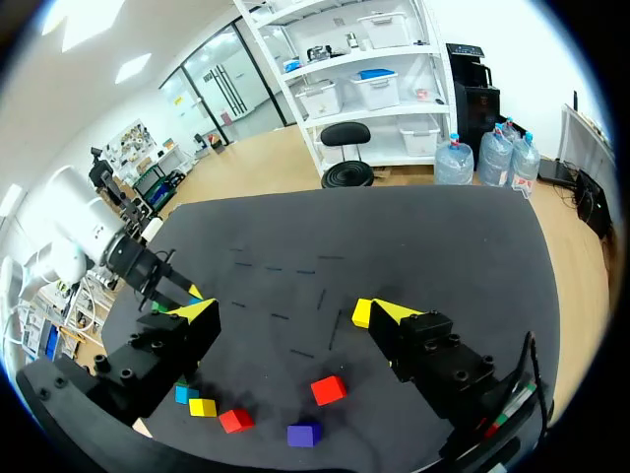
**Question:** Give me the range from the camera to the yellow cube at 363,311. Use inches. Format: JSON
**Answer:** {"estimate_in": 9.1}

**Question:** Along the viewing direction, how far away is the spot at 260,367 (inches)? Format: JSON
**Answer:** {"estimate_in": 9.9}

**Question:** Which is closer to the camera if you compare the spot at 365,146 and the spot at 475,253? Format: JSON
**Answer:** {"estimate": "spot at 475,253"}

